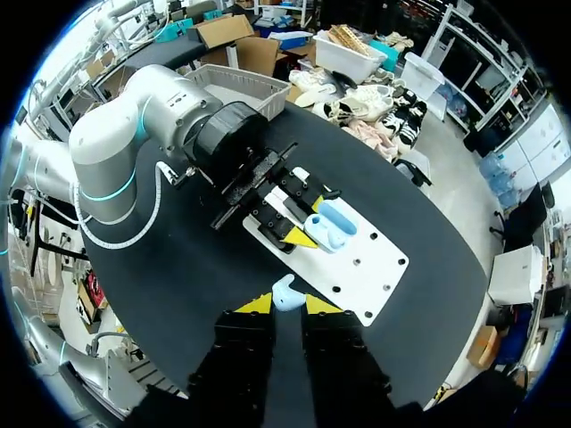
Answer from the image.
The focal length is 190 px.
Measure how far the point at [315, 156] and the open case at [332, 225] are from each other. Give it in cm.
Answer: 24.4 centimeters
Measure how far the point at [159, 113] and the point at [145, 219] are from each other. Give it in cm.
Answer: 26.9 centimeters
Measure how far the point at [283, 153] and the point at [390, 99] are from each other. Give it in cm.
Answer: 93.8 centimeters
